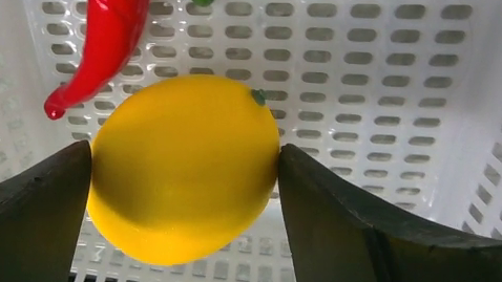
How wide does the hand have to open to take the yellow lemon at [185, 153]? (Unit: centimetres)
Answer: 6.2 centimetres
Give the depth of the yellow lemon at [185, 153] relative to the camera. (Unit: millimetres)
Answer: 129 millimetres
